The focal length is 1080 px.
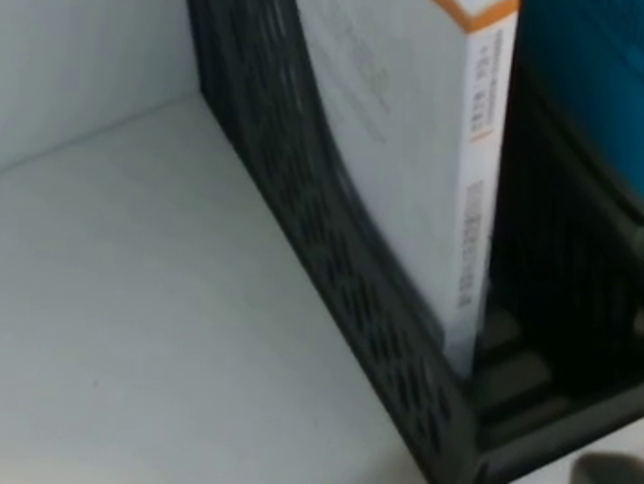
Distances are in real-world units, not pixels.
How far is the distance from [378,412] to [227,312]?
3.42 inches

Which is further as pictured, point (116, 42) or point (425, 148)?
point (116, 42)

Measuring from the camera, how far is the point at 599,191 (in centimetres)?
41.0

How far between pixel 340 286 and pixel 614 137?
0.142m

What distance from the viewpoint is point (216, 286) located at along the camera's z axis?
1.722 ft

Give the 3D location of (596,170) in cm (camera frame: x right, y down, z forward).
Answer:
(9.8, -2.6, 40.5)

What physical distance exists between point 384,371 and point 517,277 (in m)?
0.083

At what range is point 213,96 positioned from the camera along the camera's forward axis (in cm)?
56.5

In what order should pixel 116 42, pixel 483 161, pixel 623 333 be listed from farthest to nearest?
pixel 116 42, pixel 623 333, pixel 483 161

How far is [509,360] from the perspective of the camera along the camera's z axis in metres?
0.499

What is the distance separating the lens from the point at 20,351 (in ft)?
1.657

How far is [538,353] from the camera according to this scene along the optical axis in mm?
500

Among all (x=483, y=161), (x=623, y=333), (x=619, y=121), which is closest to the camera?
(x=483, y=161)

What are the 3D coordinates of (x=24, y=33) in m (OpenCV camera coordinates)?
(-0.134, -0.094, 0.481)

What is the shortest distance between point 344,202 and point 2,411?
194mm

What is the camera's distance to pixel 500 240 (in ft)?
1.658

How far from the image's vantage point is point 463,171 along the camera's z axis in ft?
0.998

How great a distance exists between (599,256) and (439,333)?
0.248ft

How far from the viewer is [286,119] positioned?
0.448 meters

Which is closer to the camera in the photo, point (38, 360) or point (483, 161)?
point (483, 161)

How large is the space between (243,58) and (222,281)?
0.115 metres

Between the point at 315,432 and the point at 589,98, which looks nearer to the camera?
the point at 589,98

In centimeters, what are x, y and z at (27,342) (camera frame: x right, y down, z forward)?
(-14.0, 4.8, 50.8)
